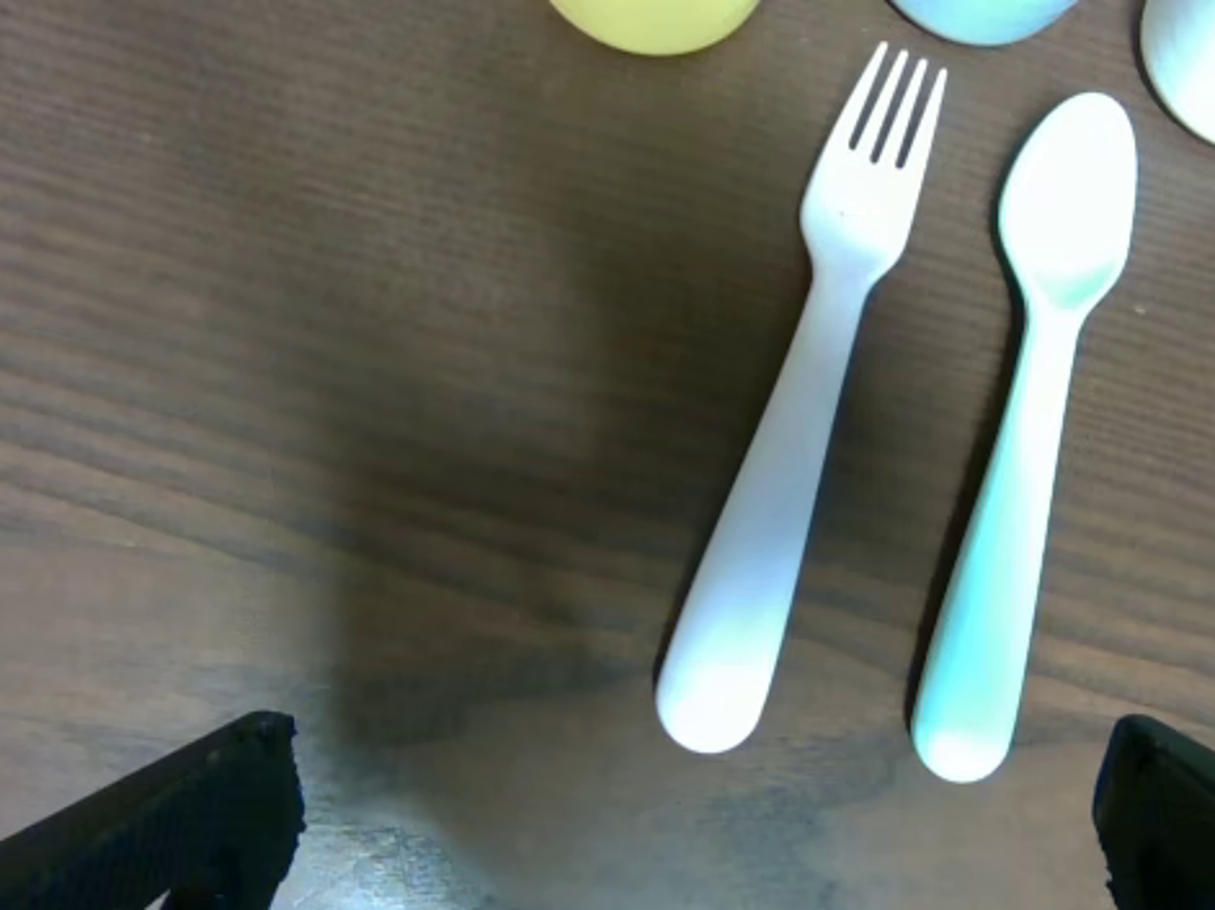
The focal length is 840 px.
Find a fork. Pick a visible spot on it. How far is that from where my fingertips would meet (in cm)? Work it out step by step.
Where the fingertips would meet: pixel (678, 761), depth ≈ 9.5 cm
Fork: pixel (868, 184), depth ≈ 19.2 cm
Forward = object depth − fingertip depth = 19.2 − 9.5 = 9.7 cm
Right of the fingertips ≈ 4.3 cm
Down from the fingertips ≈ -9.8 cm
Distance = √(forward² + right² + down²) = √(9.7² + 4.3² + (-9.8)²) = 14.4 cm
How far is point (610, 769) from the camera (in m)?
0.17
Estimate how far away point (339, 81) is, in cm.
18.2
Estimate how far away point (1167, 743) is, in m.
0.08
